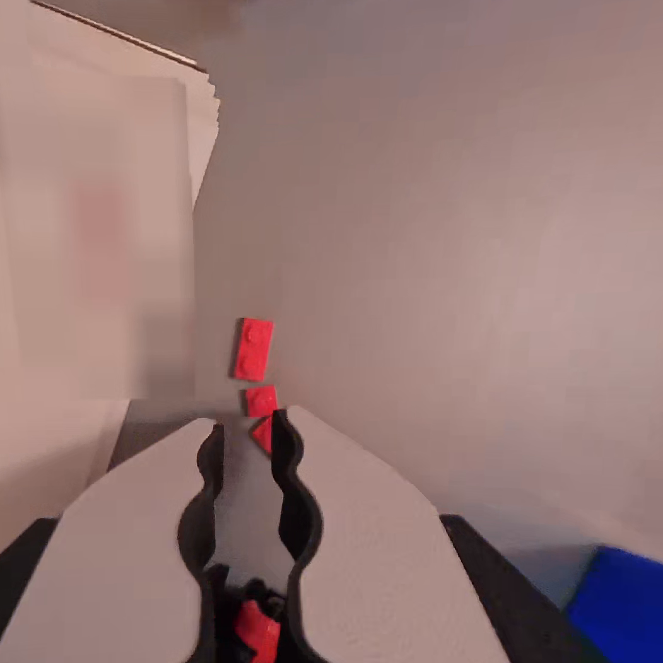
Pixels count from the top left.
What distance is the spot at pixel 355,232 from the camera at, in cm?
16.4 centimetres

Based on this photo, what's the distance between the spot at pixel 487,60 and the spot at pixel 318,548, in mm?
139 millimetres

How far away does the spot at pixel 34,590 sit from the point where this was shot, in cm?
6.9 centimetres

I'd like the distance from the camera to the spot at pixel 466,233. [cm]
17.1 centimetres

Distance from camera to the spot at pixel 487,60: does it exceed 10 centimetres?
Yes

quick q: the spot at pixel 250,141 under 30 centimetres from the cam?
Yes

